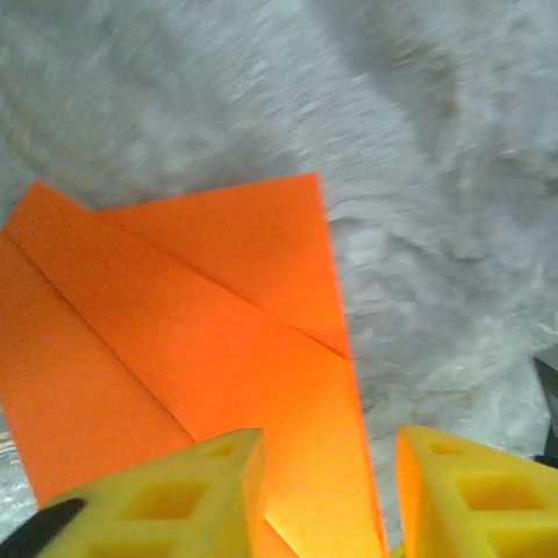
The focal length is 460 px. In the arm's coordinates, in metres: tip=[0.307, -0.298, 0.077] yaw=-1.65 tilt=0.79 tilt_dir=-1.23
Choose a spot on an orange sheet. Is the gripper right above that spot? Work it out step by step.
Orange sheet: pixel (224, 363)
Going straight down, the gripper lands at: (195, 376)
Gap right in the image ≈ 0.010 m
Gap up in the image ≈ 0.002 m
Image right, in the arm's axes = (cos(yaw), sin(yaw)) = (cos(-1.65), sin(-1.65)) = (-0.079, -0.997)
Image up, in the arm's axes = (-sin(yaw), cos(yaw)) = (0.997, -0.079)
Move = gap right · image right + gap up · image up = 0.010 · (-0.079, -0.997) + 0.002 · (0.997, -0.079) = (0.001, -0.010) m
New position = tip + move = (0.307, -0.298) + (0.001, -0.010) = (0.308, -0.308) m
Distance to move = √(0.001² + (-0.010)²) = 0.010 m
Lined up (within 0.02 m)? 0.010 < 0.02, so yes
